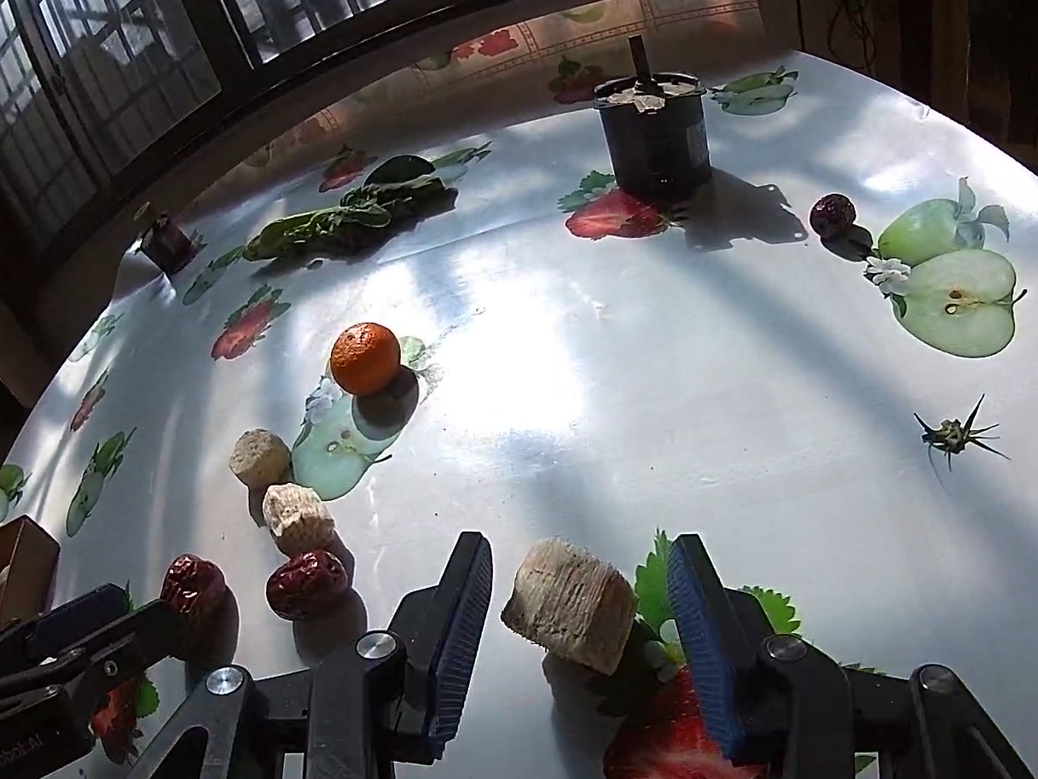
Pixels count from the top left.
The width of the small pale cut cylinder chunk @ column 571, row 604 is 3cm.
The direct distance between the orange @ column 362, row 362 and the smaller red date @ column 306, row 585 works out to 10cm.
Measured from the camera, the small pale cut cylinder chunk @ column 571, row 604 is 11cm away.
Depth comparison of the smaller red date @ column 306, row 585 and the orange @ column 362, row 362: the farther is the orange.
